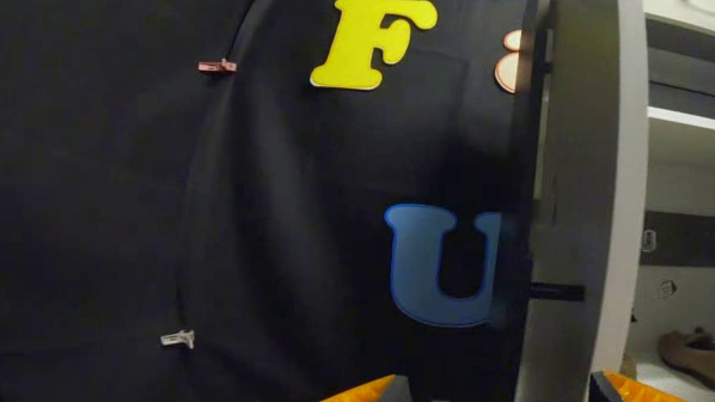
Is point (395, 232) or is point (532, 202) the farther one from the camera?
point (395, 232)
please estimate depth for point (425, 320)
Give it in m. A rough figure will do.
0.90 m
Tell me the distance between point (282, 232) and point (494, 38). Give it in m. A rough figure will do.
0.80 m
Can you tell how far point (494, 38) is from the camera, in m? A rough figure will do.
0.93 m
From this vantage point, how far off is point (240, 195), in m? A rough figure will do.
0.94 m
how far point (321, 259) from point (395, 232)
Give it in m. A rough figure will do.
0.20 m
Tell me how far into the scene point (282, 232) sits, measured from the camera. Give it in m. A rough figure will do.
0.94 m
